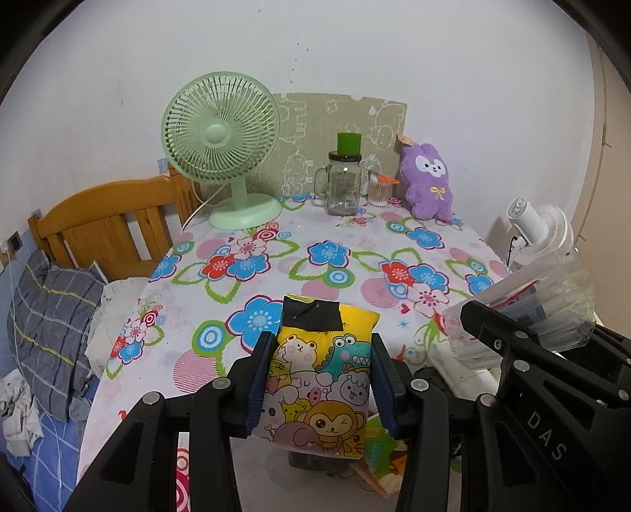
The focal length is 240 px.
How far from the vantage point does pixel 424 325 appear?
298 millimetres

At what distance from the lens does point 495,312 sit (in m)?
0.101

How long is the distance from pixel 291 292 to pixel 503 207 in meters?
0.873

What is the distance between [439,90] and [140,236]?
1.014 meters

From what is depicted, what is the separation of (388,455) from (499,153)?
2.930 feet

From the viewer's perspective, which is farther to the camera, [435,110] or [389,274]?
[435,110]

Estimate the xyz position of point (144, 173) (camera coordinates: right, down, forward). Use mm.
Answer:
(-511, -301, 531)

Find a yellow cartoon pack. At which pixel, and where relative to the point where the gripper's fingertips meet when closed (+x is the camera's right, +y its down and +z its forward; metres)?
[323,378], offset (0.003, 0.009, -0.033)

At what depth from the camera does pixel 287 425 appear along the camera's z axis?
0.274 ft

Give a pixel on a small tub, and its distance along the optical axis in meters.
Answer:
(381, 189), 0.571 meters

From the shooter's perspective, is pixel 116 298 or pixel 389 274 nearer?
pixel 389 274

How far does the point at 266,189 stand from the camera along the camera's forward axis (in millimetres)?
631

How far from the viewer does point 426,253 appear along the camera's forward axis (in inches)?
17.19

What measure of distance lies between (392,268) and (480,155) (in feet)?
1.898

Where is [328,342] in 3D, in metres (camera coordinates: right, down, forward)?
(0.005, 0.031, 0.108)

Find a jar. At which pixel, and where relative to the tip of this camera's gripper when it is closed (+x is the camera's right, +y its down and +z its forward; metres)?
(343, 185), offset (0.055, -0.228, 0.367)

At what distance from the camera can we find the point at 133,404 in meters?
0.189

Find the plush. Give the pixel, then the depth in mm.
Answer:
(428, 181), 523 mm

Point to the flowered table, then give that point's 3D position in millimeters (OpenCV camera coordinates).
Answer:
(316,252), at (-4, -40, 425)

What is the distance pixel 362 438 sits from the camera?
82mm

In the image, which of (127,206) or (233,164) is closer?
(233,164)

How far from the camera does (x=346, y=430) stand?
84mm
